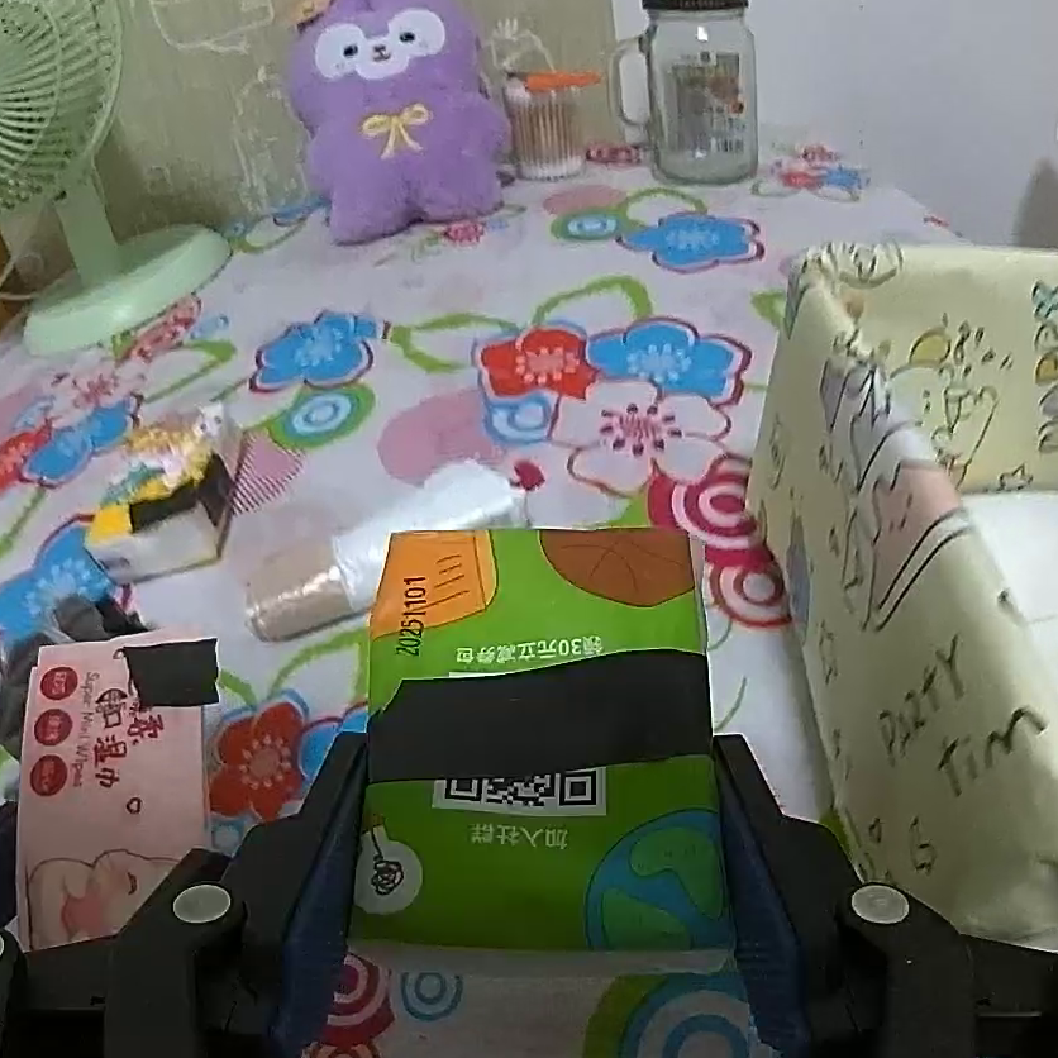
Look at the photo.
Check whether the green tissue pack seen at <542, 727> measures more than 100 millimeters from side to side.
no
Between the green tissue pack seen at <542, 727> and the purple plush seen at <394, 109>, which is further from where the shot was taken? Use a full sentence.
Ranking the purple plush seen at <394, 109> and the green tissue pack seen at <542, 727> by depth, the farther comes out as the purple plush.
